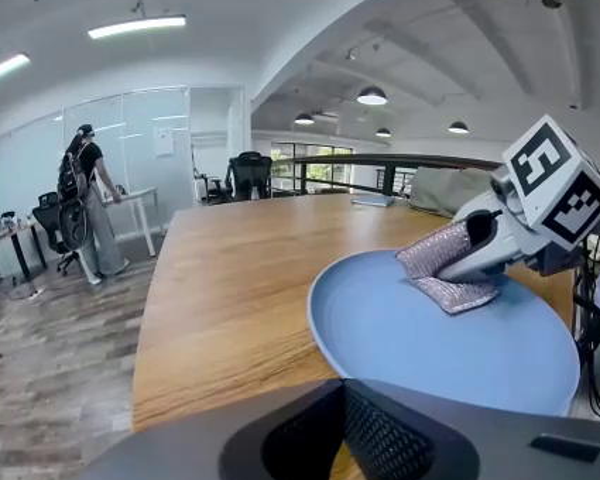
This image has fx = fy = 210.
The vector from the scrubber at x=432, y=253 to the plate at x=463, y=345 has a length of 105 millimetres.
The estimated distance from the surface at x=180, y=137 to the surface at x=268, y=212 is 3610 millimetres.
Checking the scrubber at x=432, y=253 against the plate at x=463, y=345, the one with less depth is the plate.
The surface at x=237, y=112 appears at a camera distance of 3739 millimetres.
The surface at x=535, y=177 has a depth from the camera of 103 millimetres.
From where the picture was taken, the surface at x=388, y=422 is about 56 millimetres away.
Ranking the surface at x=268, y=212 and the surface at x=445, y=141 by depth, the farther comes out as the surface at x=445, y=141.
